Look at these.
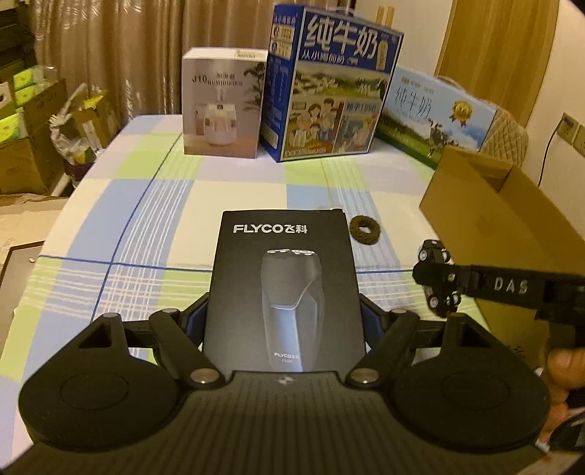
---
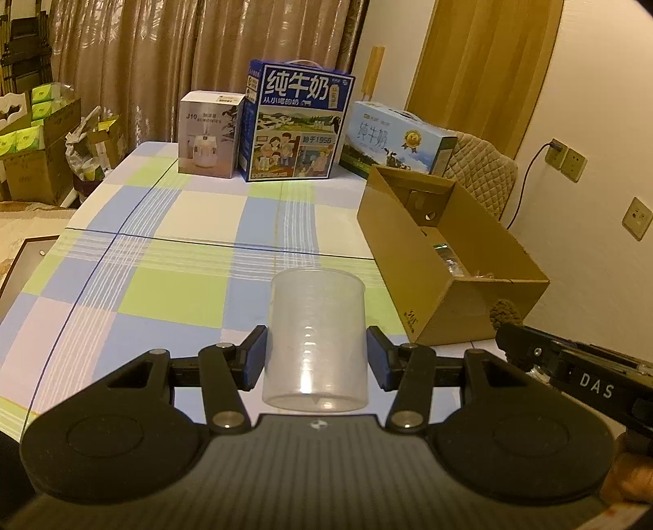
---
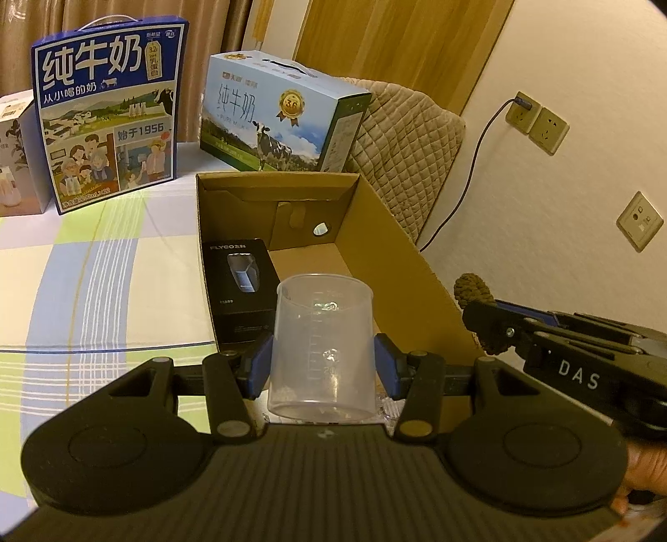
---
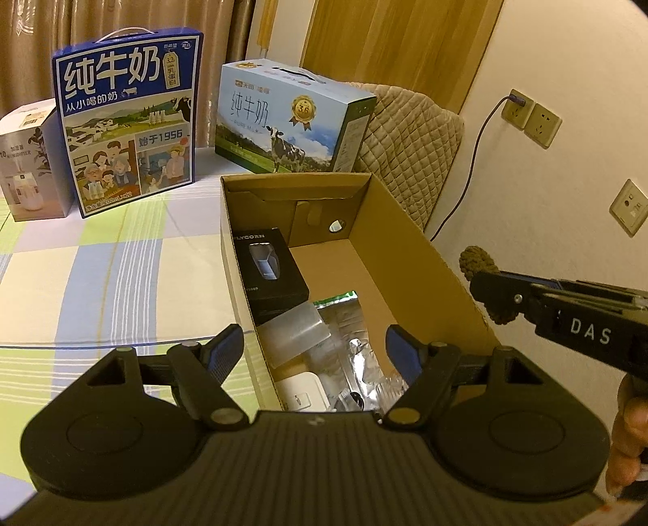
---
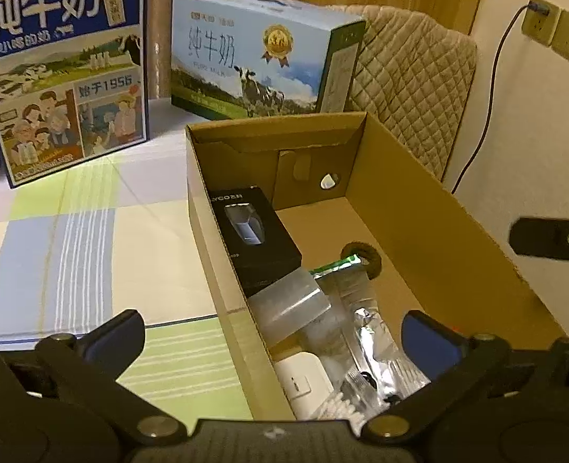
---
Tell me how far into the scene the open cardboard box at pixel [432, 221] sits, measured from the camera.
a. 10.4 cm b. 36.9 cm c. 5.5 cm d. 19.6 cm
b
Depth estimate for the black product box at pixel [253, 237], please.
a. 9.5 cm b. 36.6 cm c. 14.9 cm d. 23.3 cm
b
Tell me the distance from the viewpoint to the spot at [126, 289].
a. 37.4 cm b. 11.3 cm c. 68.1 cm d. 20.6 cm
a
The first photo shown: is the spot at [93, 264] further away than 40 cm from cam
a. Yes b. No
b
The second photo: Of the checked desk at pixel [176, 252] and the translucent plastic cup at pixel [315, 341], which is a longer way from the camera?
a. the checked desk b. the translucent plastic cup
a
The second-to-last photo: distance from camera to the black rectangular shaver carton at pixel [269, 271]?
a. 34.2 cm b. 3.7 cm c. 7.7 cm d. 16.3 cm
a
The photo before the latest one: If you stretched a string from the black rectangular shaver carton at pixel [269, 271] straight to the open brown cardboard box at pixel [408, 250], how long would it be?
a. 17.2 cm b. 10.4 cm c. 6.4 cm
a
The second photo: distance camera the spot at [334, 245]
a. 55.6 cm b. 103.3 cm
a
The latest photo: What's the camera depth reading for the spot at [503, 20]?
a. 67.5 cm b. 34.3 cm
a
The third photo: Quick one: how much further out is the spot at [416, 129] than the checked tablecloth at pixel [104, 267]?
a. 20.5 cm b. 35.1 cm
b
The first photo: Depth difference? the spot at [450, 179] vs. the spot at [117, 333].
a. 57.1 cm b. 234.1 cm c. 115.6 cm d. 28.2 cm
d
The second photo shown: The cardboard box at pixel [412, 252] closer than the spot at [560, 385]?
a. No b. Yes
a
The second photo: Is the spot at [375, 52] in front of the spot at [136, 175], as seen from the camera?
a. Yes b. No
b
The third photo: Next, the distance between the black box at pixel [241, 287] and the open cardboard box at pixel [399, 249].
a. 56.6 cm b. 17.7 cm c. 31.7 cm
b
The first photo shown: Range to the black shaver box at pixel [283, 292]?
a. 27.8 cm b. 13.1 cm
b
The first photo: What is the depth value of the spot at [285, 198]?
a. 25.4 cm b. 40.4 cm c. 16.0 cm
b
